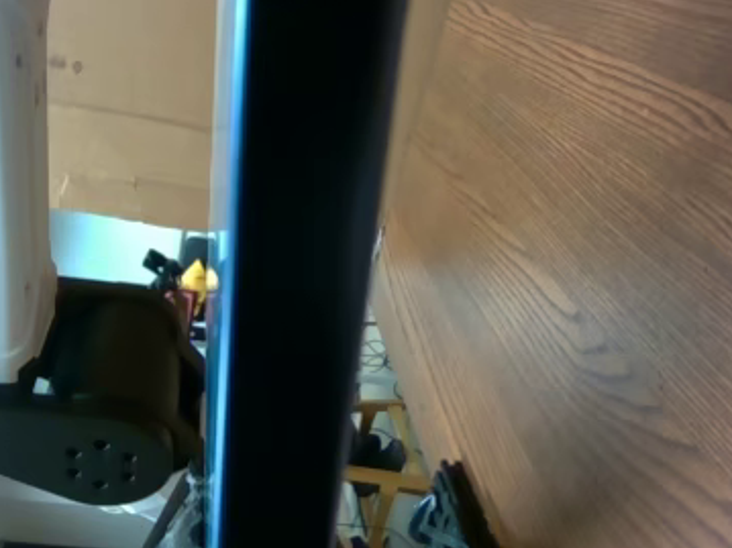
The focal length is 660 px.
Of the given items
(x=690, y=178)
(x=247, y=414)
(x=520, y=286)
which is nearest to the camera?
(x=247, y=414)

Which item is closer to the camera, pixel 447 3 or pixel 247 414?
pixel 247 414

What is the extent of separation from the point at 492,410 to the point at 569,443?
4.37 inches

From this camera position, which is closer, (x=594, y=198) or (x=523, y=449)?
(x=594, y=198)

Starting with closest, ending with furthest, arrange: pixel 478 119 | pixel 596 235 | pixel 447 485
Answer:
1. pixel 596 235
2. pixel 447 485
3. pixel 478 119

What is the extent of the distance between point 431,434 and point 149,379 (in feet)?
1.500

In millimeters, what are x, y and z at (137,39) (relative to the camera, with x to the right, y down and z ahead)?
(-283, -292, 783)

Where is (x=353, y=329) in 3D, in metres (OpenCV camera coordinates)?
(-0.001, 0.004, 0.051)

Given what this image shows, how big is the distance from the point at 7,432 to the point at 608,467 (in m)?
0.357

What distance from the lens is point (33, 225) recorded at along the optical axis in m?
0.234

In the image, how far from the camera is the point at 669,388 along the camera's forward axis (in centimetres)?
40.4

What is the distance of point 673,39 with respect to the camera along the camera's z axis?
44.0cm

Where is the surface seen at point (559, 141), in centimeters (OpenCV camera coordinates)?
(15.1, -10.5, 55.0)

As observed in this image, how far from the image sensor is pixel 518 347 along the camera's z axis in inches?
22.18

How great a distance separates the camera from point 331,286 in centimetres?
4.9

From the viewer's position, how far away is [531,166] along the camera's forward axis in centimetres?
58.7

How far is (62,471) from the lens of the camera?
26.9 centimetres

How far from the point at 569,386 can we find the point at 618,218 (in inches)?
4.74

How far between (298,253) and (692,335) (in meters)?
0.393

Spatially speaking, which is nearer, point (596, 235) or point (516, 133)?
point (596, 235)

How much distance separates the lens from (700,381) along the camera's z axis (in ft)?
1.260

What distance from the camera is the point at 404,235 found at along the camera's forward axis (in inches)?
34.15

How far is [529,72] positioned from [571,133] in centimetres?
10.7
